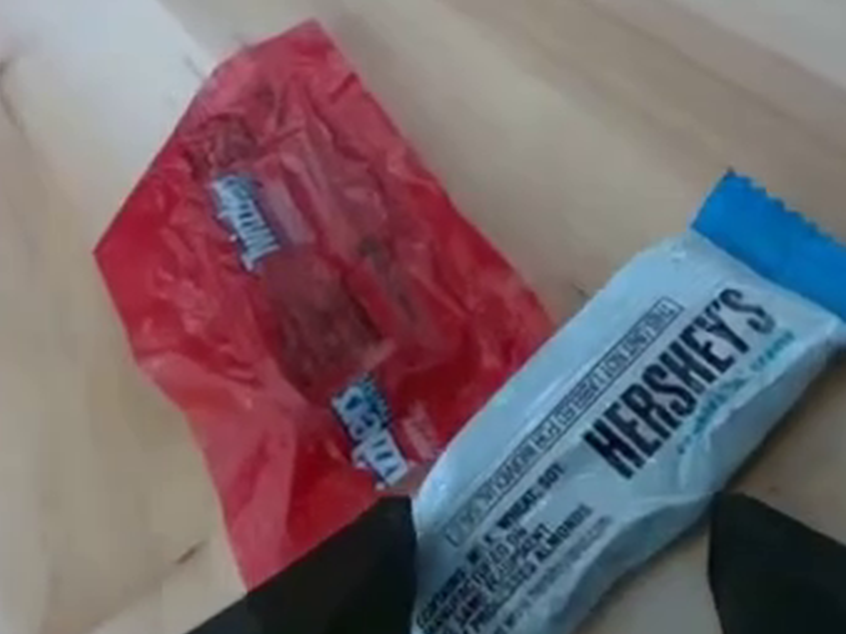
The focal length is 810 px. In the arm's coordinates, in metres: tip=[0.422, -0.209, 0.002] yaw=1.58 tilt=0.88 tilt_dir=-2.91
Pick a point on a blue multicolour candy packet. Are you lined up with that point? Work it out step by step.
Blue multicolour candy packet: at (582, 470)
Where the gripper would land if lowered vertically: (568, 530)
Offset right in the image ≈ 0.003 m
Offset up in the image ≈ 0.006 m
Image right, in the arm's axes = (cos(yaw), sin(yaw)) = (cos(1.58), sin(1.58)) = (-0.009, 1.000)
Image up, in the arm's axes = (-sin(yaw), cos(yaw)) = (-1.000, -0.009)
Move = offset right * image right + offset up * image up = 0.003 * (-0.009, 1.000) + 0.006 * (-1.000, -0.009) = (-0.006, 0.003) m
New position = tip + move = (0.422, -0.209) + (-0.006, 0.003) = (0.416, -0.206) m
Distance to move = sqrt((-0.006)^2 + 0.003^2) = 0.007 m
Lined up (within 0.02 m)? 0.007 < 0.02, so yes
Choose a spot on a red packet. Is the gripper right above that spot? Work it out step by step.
Red packet: at (333, 320)
Where the gripper would land if lowered vertically: (568, 530)
Offset right in the image ≈ -0.036 m
Offset up in the image ≈ 0.036 m
Image right, in the arm's axes = (cos(yaw), sin(yaw)) = (cos(1.58), sin(1.58)) = (-0.009, 1.000)
Image up, in the arm's axes = (-sin(yaw), cos(yaw)) = (-1.000, -0.009)
Move = offset right * image right + offset up * image up = -0.036 * (-0.009, 1.000) + 0.036 * (-1.000, -0.009) = (-0.036, -0.036) m
New position = tip + move = (0.422, -0.209) + (-0.036, -0.036) = (0.386, -0.245) m
Distance to move = sqrt((-0.036)^2 + (-0.036)^2) = 0.051 m
Lined up (within 0.02 m)? 0.051 >= 0.02, so no
